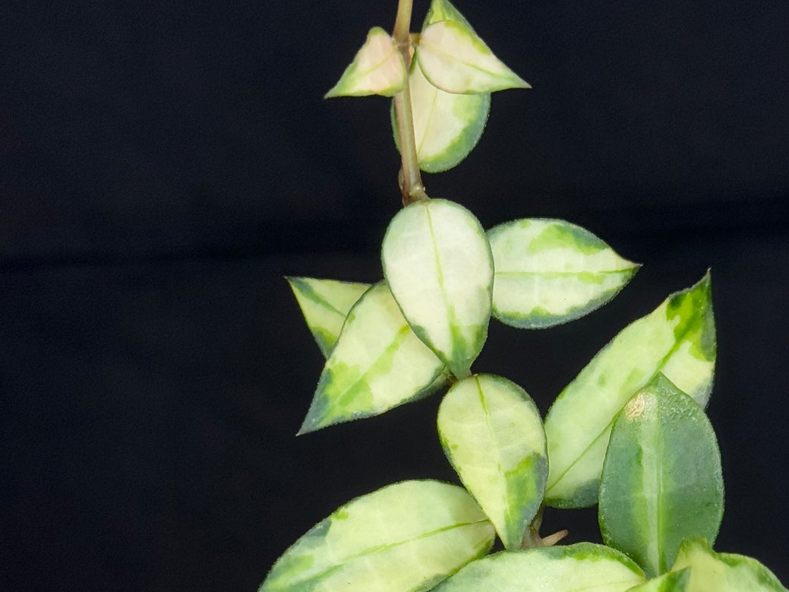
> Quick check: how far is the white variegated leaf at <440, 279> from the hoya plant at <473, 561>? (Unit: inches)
about 1.4 in
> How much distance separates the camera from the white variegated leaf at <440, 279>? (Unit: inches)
about 9.4 in
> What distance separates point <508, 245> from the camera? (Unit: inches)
about 10.1 in
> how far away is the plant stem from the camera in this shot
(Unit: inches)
about 9.3 in
